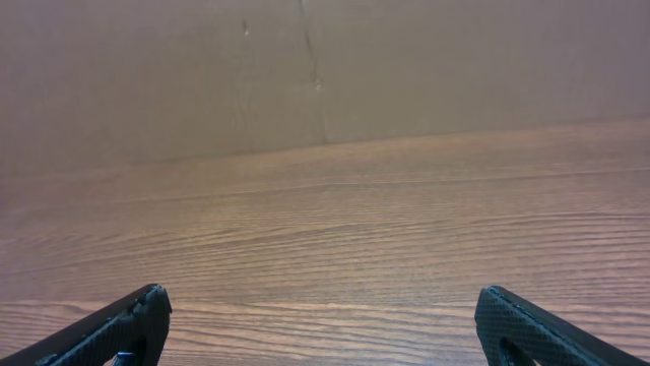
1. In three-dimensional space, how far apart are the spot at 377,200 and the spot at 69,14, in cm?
61.9
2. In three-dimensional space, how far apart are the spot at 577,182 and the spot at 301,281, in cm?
36.2
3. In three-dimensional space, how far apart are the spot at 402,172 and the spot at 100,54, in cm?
58.5
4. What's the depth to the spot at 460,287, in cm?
30.2
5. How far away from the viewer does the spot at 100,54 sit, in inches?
23.7
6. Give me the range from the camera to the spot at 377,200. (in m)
0.445
